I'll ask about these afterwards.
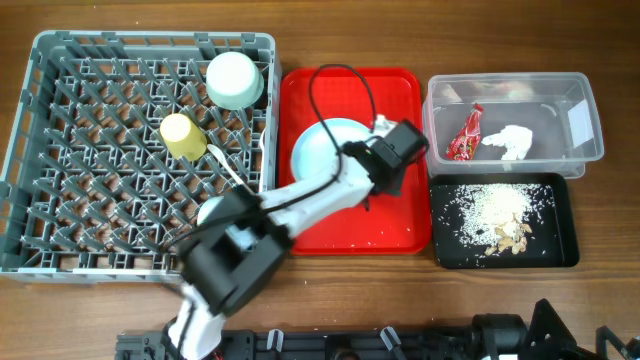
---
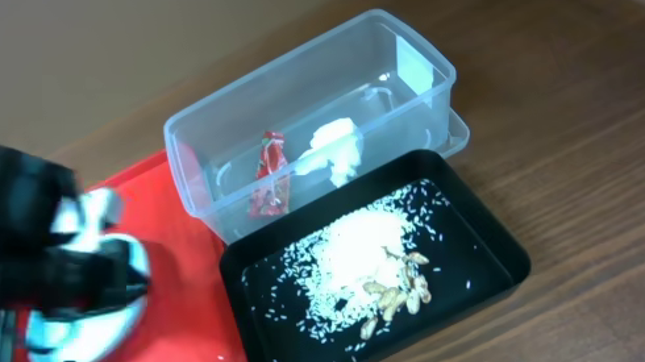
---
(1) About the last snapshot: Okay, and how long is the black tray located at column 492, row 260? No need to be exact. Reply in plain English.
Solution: 11 in.
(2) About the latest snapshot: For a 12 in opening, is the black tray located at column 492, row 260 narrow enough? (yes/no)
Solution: yes
